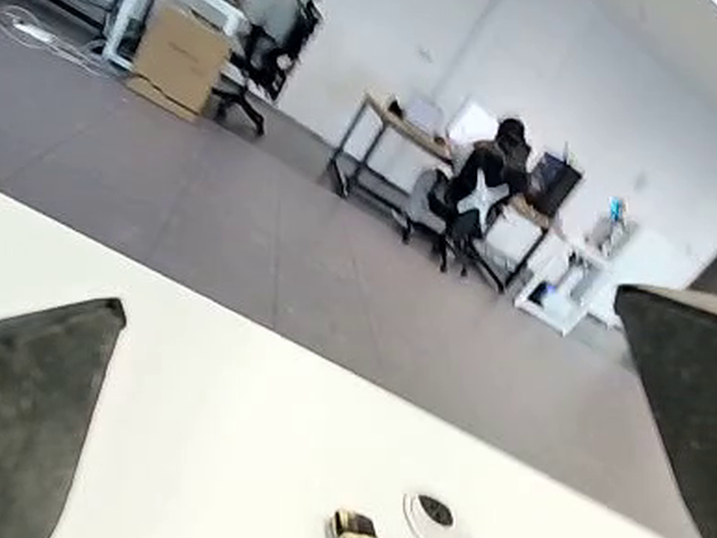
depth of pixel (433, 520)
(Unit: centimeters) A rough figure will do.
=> 40
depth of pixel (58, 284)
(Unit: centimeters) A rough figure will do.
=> 38
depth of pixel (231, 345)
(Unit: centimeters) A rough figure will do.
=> 43
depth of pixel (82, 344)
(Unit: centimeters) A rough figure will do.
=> 8
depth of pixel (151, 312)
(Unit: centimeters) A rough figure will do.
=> 41
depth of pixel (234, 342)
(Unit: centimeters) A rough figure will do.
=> 44
